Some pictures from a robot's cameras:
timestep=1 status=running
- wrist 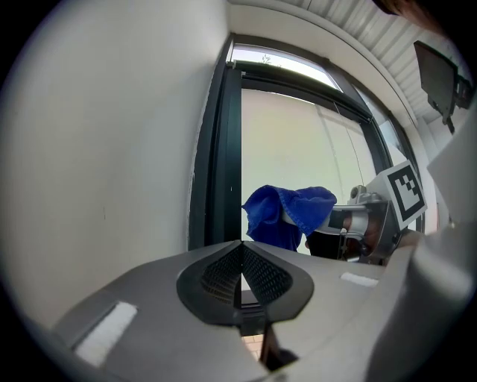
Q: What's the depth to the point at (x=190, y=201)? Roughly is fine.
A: 201 millimetres
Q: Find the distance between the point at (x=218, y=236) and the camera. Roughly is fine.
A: 204 millimetres
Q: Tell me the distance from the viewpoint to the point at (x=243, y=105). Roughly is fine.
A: 375 millimetres
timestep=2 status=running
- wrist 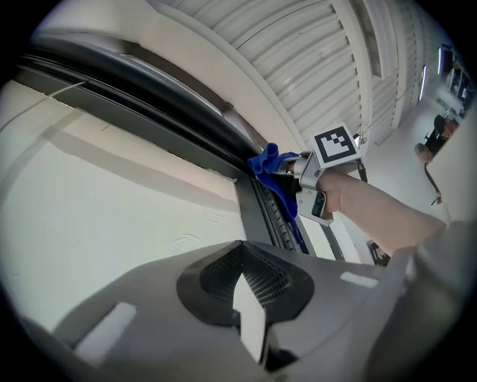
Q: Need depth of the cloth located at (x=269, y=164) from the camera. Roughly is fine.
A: 229 millimetres
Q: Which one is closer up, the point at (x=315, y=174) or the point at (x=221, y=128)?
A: The point at (x=315, y=174)
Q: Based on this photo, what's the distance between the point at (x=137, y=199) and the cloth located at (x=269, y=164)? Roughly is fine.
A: 236 millimetres
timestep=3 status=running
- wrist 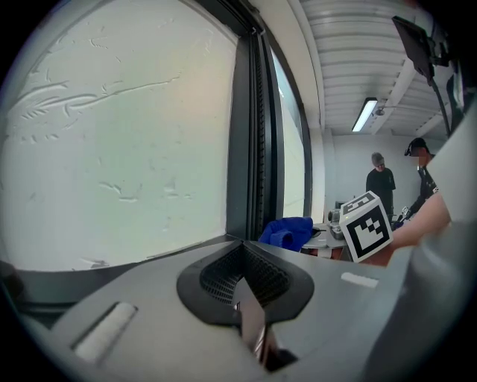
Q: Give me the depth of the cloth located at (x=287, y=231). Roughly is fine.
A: 157 millimetres
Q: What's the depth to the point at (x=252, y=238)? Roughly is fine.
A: 219 millimetres
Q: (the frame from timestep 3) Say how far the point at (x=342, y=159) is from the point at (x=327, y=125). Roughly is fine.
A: 1002 millimetres
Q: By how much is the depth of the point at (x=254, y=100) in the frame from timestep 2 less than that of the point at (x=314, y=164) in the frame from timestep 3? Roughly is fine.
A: 1451 millimetres
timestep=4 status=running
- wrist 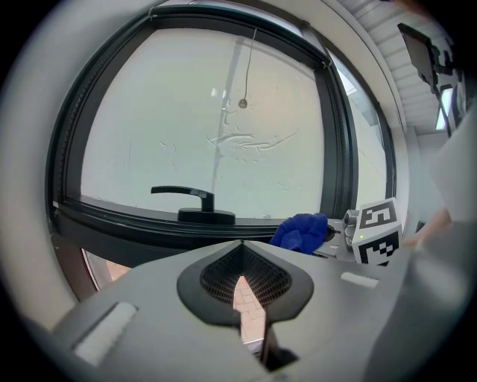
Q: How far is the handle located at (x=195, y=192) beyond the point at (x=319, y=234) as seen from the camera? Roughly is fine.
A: 54 millimetres
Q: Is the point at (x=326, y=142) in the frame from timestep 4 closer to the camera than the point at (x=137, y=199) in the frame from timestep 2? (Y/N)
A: N
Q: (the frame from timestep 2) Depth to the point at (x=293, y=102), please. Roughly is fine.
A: 1128 millimetres
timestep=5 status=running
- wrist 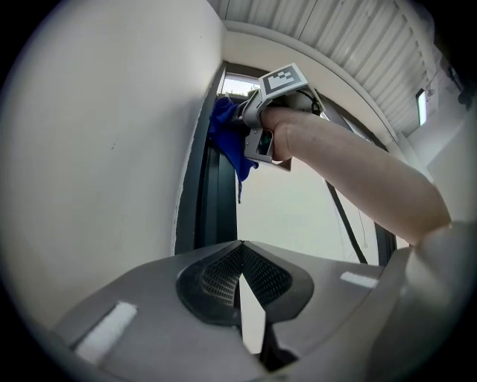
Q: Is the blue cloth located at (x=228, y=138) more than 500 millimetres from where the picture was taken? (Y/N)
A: N
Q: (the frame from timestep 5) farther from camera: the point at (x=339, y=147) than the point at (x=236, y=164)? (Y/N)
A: N
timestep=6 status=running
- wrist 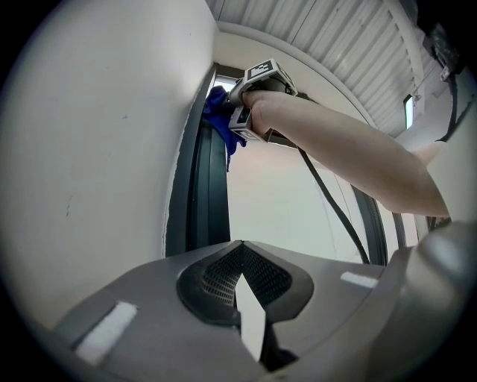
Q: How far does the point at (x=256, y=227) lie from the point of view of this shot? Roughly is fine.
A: 281 millimetres
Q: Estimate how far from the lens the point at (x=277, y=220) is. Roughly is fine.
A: 305 millimetres
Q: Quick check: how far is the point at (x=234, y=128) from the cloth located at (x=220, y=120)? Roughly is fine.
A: 81 millimetres
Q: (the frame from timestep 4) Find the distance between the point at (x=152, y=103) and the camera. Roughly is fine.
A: 208 millimetres
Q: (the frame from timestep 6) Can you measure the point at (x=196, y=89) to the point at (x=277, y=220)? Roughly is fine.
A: 504 millimetres
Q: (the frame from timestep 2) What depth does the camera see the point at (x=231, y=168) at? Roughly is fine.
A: 267 millimetres
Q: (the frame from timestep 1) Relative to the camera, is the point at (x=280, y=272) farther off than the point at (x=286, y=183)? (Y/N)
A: N
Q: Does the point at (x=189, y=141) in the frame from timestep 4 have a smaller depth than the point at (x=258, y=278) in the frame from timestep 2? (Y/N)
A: N
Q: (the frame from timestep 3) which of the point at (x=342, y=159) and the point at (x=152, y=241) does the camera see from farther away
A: The point at (x=342, y=159)
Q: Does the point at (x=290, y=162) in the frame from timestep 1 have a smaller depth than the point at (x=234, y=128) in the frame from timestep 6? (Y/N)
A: N
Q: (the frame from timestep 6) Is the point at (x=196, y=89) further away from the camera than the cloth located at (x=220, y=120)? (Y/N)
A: Y
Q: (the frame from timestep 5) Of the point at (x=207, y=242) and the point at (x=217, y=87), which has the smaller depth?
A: The point at (x=207, y=242)
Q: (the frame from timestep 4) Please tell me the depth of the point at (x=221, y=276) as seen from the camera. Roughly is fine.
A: 74 millimetres
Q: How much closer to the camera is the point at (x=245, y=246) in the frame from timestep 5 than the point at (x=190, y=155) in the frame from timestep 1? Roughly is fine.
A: 109 millimetres
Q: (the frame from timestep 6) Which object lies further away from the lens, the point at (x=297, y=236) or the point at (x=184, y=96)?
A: The point at (x=297, y=236)
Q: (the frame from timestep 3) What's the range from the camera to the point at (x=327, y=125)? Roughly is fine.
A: 2331 millimetres
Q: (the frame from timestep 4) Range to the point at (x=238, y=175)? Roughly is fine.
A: 283 millimetres
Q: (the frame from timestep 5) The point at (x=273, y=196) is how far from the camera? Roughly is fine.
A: 318 millimetres
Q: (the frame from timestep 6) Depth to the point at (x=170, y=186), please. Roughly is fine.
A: 169 millimetres
